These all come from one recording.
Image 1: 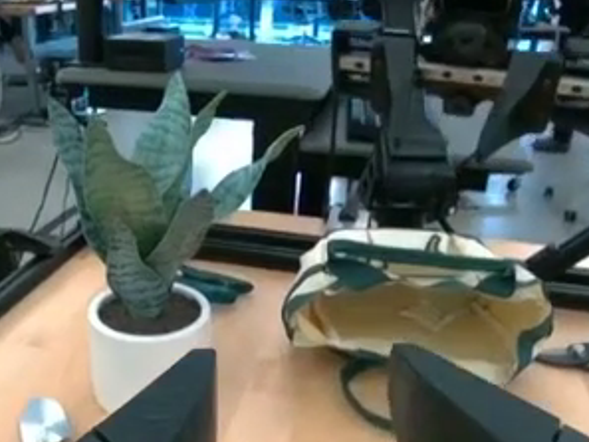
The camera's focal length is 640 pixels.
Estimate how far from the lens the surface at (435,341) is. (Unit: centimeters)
55.2 cm
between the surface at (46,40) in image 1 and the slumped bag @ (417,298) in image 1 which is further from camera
the surface at (46,40) in image 1
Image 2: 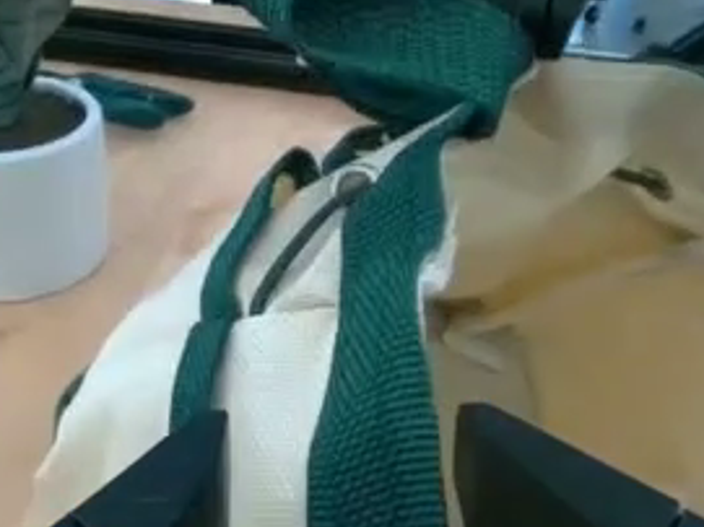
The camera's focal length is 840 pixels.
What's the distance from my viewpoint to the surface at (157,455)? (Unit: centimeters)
8.7 cm
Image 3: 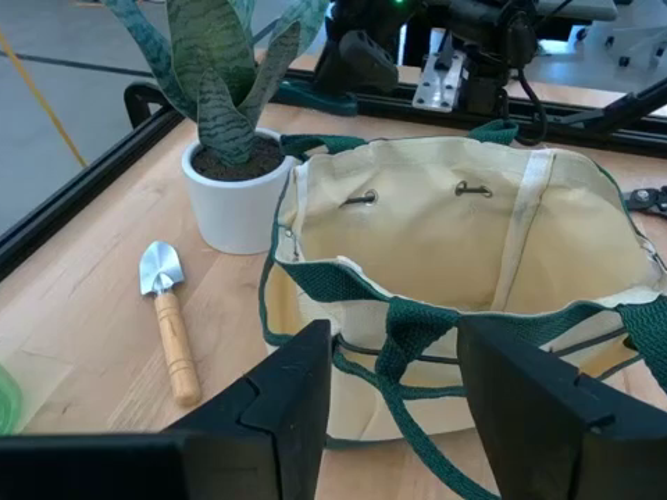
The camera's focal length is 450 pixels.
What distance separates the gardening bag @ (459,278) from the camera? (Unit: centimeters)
27.8 cm
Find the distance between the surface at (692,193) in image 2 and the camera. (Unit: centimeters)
17.4 cm
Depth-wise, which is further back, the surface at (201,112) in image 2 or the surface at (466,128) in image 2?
the surface at (201,112) in image 2
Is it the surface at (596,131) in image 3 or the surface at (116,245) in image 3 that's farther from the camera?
the surface at (596,131) in image 3
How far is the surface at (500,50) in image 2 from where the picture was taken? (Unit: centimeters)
13.4 cm
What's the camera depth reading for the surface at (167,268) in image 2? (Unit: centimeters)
41.1 cm
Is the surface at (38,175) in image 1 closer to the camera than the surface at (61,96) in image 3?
no
